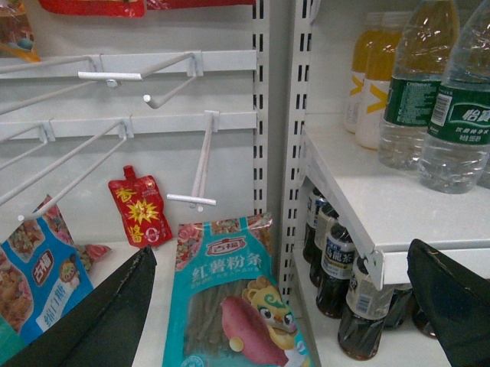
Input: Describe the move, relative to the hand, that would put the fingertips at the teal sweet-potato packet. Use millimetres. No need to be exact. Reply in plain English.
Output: The move is 38mm to the left, 299mm down and 225mm forward.
